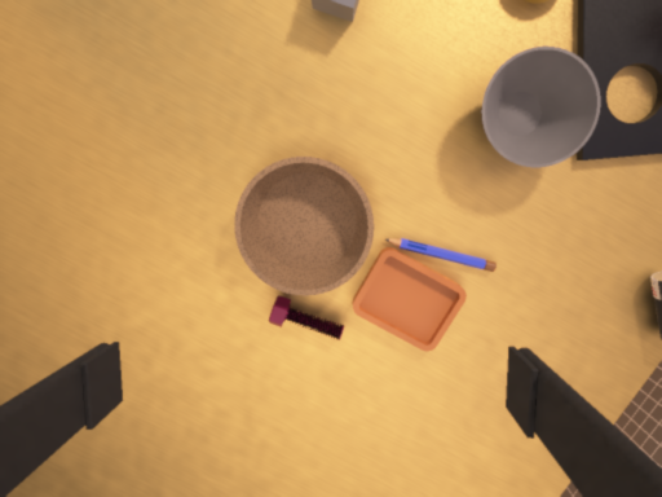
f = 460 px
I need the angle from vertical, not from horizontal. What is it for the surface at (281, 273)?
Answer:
Approximately 15°.
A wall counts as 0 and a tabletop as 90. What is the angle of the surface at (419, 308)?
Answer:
Approximately 90°.
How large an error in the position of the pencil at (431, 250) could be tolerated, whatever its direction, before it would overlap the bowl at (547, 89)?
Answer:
Approximately 9.4 cm.
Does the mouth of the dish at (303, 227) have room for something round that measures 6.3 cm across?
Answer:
Yes.
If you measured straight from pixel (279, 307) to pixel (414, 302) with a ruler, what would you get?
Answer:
Approximately 12.5 cm.
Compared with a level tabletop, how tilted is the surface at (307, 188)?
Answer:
Approximately 0°.
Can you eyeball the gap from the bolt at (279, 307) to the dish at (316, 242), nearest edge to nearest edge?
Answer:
Approximately 1.8 cm.
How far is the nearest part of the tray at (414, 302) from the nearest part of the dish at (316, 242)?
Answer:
Approximately 1.8 cm.
